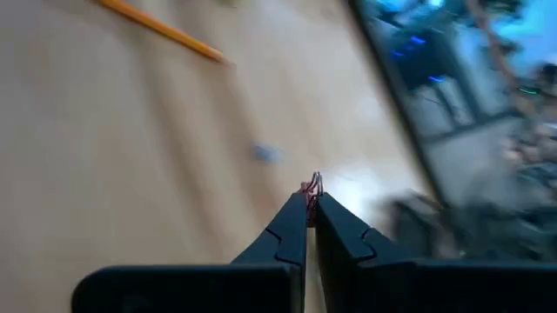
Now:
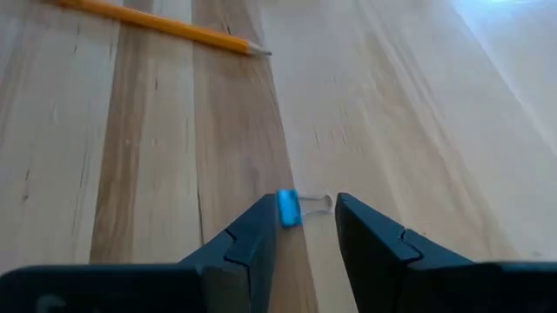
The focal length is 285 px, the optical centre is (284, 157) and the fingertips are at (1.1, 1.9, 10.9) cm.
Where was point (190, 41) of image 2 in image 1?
[179, 43]
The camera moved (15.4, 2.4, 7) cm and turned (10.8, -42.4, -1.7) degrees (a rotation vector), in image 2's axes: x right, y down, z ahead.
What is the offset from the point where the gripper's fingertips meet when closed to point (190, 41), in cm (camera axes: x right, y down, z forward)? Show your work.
Same point in image 1: (179, 43)
Lens distortion: small
Without the rotation = (179, 43) rotated by (-10.8, 42.4, 1.7) degrees = (403, 103)
Parallax in x = 403 - 190 = 213 px
Pixels from centre = 403 - 284 = 119 px
Depth = (focal length * move right - pixels from centre * move ahead) / parallax = (285 * 15.4 - 119 * 7) / 213 = (4389 - 833) / 213 = 3556 / 213 = 16.7 cm
Right of the camera = (x - centre x) * depth / focal length = (190 - 284) * 16.7 / 285 = -5.5 cm
Down from the camera = (y - centre y) * depth / focal length = (41 - 157) * 16.7 / 285 = -6.8 cm
From the fingertips = (right, down, depth) - fingertips = (-5.5, -6.8, 16.7) - (1.1, 1.9, 10.9) = (-6.6, -8.7, 5.8) cm
Would closing now pinch that exact spot? no
